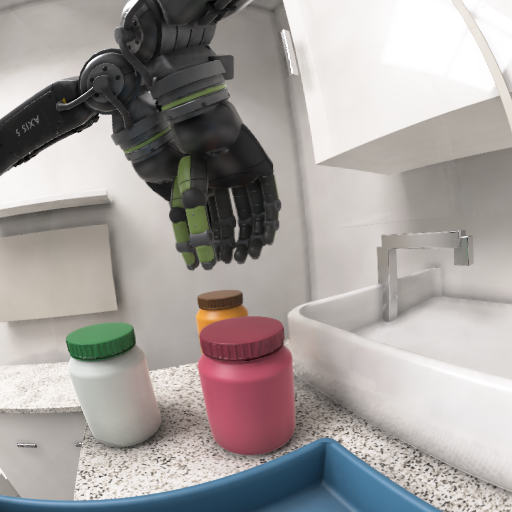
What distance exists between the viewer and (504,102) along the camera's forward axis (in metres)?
0.170

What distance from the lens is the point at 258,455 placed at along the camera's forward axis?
21.1 centimetres

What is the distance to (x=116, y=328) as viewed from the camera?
0.859 ft

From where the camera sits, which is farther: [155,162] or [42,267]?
[42,267]

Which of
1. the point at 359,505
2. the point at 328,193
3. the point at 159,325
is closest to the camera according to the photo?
the point at 359,505

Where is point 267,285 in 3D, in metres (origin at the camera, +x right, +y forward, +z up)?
(0.049, 1.102, -0.125)

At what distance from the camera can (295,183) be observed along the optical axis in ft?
3.799

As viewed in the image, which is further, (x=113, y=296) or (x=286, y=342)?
(x=113, y=296)

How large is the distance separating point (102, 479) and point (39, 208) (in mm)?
871

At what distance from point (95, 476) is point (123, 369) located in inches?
4.95

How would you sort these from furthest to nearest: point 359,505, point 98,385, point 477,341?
1. point 477,341
2. point 98,385
3. point 359,505

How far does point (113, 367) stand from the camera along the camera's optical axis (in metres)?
0.218

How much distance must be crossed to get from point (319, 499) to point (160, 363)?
90.6 centimetres

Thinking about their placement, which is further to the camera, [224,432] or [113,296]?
[113,296]

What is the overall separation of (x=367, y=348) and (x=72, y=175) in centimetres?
102.0

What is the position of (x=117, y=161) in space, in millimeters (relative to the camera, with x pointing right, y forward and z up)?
(-514, 836, 351)

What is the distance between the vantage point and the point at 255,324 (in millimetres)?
256

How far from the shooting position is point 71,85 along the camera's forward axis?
6.54 inches

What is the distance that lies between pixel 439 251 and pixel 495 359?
43.0cm

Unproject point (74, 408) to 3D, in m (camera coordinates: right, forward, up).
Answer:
(-0.445, 0.457, -0.373)

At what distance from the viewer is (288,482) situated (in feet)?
0.476

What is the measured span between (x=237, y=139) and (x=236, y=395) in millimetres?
219

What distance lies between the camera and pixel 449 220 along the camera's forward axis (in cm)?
56.8
